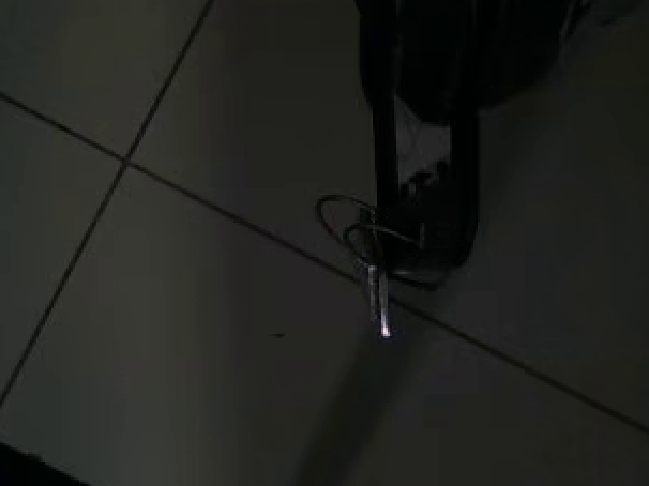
Operator: Report the depth value at the point at (50, 230). Answer in inches. Tell me briefly.
Robot: The point at (50, 230) is at a depth of 27.3 in.
Operator: i need the depth for the point at (82, 257)
Answer in inches. Use a full sentence.
Robot: The image puts the point at (82, 257) at a depth of 27.4 in.
Operator: At what distance from the camera does the point at (93, 204) appear, in inches? Use a full sentence.
Robot: The point at (93, 204) lies at roughly 27.2 in from the camera.
Operator: Say the depth of the point at (288, 405). Answer in inches. Tell me briefly.
Robot: The point at (288, 405) sits 27.9 in from the camera.
